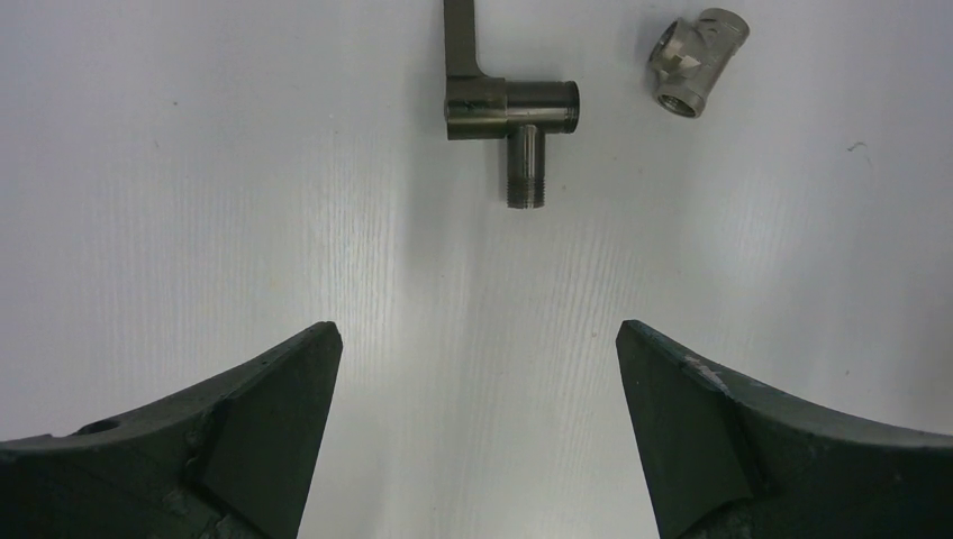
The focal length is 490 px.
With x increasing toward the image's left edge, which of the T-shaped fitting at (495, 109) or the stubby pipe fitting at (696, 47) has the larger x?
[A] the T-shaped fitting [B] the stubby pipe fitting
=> [A] the T-shaped fitting
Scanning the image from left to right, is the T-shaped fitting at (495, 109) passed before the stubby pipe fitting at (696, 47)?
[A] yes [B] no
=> [A] yes
